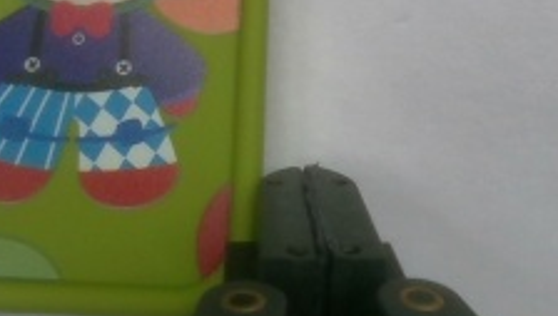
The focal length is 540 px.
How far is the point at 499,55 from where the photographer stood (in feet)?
0.41

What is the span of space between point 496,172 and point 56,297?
9.7cm

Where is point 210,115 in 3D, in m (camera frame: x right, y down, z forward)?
(-0.015, -0.009, 0.114)

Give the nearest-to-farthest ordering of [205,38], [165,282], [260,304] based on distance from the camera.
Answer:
[260,304]
[165,282]
[205,38]

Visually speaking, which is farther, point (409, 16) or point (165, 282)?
point (409, 16)

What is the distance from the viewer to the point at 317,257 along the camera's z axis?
75mm

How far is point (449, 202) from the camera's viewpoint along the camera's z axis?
0.390ft

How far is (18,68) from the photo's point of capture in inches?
4.42

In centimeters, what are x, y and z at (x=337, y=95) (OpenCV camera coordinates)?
(1.3, -1.4, 12.1)

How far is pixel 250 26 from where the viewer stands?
0.12 m

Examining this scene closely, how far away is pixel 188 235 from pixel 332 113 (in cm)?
4.6

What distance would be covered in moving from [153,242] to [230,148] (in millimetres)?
30

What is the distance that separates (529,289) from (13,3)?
0.13m

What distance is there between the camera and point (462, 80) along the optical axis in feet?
0.41

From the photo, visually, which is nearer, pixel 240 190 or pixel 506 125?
pixel 240 190

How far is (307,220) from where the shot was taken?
0.273ft

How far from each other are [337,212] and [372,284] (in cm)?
1.4

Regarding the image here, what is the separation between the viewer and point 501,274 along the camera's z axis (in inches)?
4.60

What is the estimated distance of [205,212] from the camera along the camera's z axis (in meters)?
0.09

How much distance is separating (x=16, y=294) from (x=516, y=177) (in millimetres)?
108

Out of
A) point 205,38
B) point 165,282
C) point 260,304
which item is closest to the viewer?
point 260,304

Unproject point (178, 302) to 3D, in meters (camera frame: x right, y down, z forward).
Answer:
(-0.017, 0.024, 0.088)

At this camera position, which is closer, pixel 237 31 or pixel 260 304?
pixel 260 304
